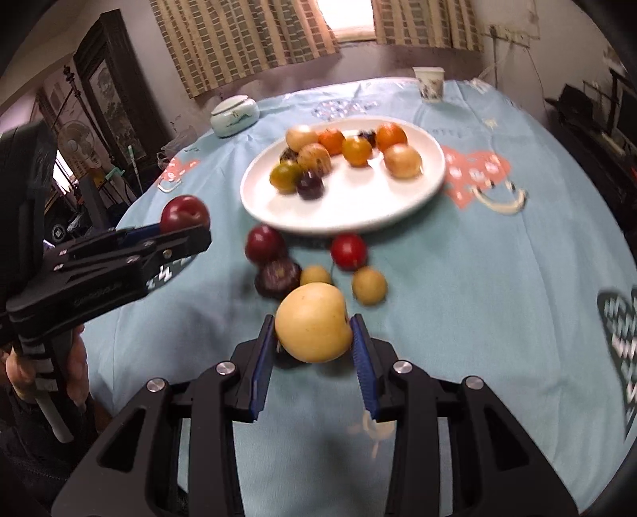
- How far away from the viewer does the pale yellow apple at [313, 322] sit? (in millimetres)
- Close to 103 millimetres.
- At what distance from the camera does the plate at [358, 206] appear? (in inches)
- That's 10.1 inches.
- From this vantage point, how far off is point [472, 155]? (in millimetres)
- The depth is 271 millimetres.
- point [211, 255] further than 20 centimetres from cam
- Yes
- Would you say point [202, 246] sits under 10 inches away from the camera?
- Yes
